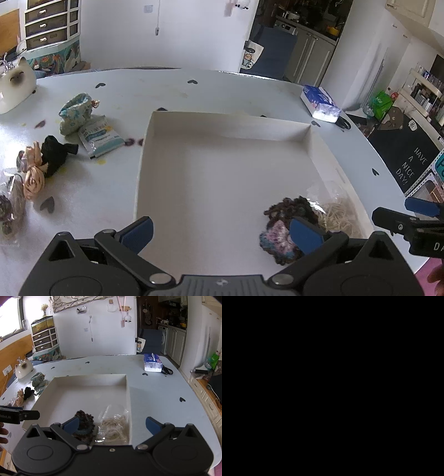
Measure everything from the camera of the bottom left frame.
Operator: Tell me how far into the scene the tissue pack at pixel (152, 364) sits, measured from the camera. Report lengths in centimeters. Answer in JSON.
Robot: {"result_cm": 45.1}
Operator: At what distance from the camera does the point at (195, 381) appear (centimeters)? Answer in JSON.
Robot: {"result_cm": 129.1}
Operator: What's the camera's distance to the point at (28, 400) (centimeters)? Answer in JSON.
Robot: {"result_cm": 37.5}
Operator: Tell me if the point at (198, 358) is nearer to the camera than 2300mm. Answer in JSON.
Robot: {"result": true}
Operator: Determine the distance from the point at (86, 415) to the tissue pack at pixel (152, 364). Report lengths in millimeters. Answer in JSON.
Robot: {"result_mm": 373}
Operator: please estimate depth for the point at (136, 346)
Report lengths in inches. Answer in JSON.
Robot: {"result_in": 54.0}
